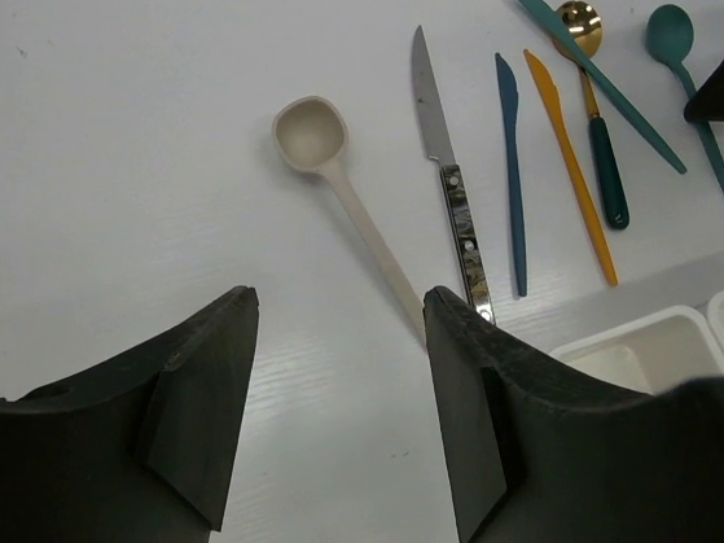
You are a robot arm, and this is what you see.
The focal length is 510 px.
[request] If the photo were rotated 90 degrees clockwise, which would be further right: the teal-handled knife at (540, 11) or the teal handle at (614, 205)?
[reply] the teal-handled knife
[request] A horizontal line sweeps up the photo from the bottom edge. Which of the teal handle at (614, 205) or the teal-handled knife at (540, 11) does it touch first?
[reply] the teal handle
